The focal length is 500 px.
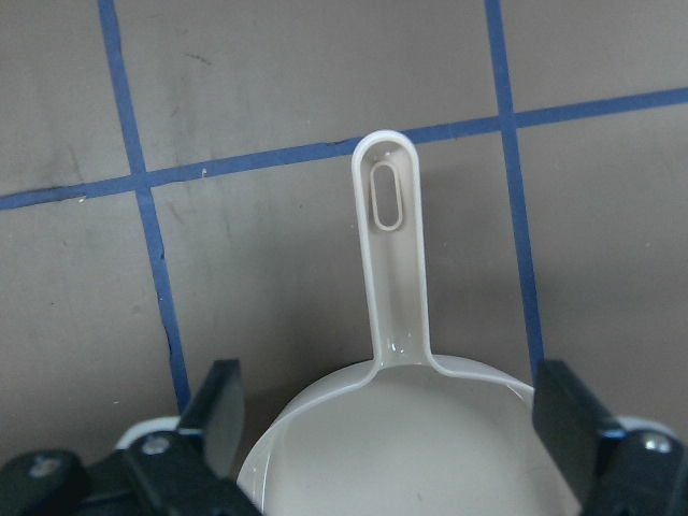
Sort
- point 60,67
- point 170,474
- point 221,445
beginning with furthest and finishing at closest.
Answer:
point 60,67 → point 221,445 → point 170,474

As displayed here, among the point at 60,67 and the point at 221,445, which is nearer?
the point at 221,445

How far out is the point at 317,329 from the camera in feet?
1.071

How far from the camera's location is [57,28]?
310mm

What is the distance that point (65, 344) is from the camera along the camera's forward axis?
0.325 m

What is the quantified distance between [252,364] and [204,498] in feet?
0.814

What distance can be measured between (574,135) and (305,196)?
0.580 ft

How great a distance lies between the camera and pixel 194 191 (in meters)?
0.318

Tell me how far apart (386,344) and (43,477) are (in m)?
0.250

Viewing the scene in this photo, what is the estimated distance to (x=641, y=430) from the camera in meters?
0.104

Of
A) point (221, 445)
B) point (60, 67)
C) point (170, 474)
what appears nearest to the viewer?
point (170, 474)

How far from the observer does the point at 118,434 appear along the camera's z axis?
33.1 cm

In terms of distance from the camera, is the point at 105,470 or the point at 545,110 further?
the point at 545,110

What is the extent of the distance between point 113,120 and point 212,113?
0.205ft

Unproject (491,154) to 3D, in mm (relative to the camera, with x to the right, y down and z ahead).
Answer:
(92, -66, 319)

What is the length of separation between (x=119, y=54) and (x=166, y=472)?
0.973 ft

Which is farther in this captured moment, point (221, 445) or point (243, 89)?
point (243, 89)

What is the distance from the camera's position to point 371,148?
0.317 m

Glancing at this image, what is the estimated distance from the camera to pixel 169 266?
0.322 meters

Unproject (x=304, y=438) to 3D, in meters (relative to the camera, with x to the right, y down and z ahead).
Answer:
(-0.029, 0.119, 0.326)

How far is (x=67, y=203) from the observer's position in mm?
318

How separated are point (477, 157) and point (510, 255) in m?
0.067

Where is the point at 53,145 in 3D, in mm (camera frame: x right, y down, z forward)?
(-188, -70, 315)
